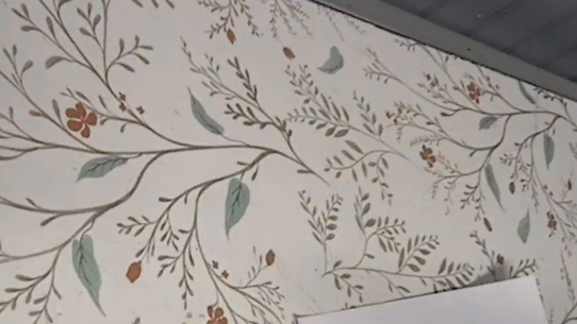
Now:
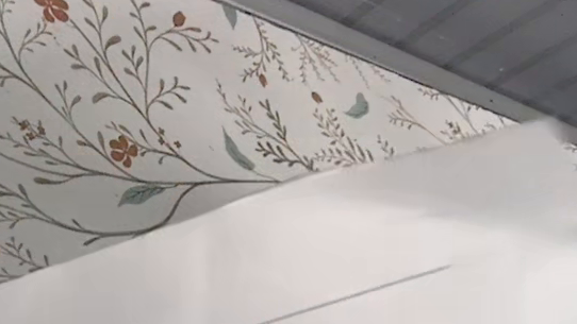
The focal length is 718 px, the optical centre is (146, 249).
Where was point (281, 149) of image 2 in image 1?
[252, 110]
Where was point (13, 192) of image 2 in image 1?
out of view
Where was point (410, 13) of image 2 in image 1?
out of view
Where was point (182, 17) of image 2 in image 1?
out of view
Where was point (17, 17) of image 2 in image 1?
out of view
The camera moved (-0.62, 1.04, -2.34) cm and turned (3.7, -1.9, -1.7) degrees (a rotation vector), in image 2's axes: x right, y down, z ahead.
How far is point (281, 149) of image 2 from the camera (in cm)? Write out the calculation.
Same point in image 1: (252, 110)
Lens distortion: small, but non-square pixels can throw off triangulation
Depth by eye ~ 41.4 cm
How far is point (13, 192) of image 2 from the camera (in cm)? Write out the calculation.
Same point in image 1: out of view, so can't triangulate
Depth by eye ~ 31.2 cm
